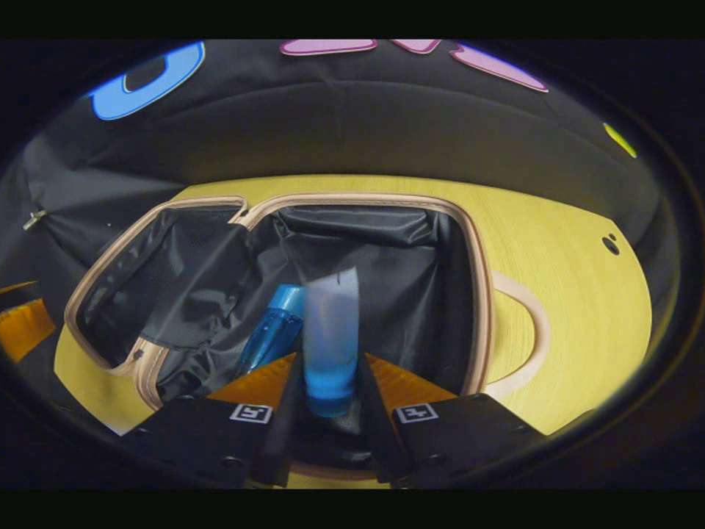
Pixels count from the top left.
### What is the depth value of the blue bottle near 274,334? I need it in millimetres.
169 millimeters

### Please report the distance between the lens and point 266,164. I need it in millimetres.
391 millimeters

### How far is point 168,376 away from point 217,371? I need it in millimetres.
56 millimeters

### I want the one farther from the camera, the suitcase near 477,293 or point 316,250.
point 316,250

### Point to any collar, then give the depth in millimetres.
not found

